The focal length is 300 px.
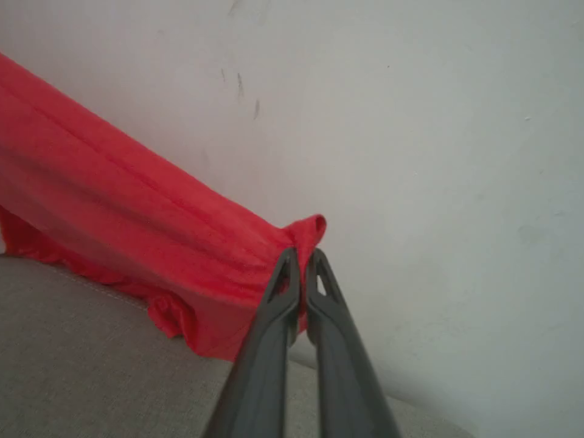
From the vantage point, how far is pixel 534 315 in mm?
313

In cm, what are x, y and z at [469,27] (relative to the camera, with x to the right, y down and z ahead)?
(11.5, -12.4, 18.5)

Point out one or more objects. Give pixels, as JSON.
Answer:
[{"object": "garment", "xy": [99, 200]}]

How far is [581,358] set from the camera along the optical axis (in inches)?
13.21

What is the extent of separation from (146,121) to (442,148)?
0.859 ft

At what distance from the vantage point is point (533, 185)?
23.4 cm

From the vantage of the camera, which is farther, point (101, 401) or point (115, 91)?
point (115, 91)

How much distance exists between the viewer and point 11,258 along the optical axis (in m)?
0.287

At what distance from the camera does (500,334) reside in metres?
0.341

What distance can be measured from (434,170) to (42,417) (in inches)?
13.39

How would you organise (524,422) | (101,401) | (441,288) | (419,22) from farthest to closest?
(524,422) → (441,288) → (101,401) → (419,22)

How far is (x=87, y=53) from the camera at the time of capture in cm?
25.4

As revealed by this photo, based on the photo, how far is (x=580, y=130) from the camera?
20.3 cm

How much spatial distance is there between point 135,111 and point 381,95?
21.7cm

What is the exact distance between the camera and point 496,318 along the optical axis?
1.078 ft

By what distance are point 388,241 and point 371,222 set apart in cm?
2.9

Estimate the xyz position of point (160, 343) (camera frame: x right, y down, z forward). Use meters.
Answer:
(-0.118, 0.112, 0.274)

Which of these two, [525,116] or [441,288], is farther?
[441,288]
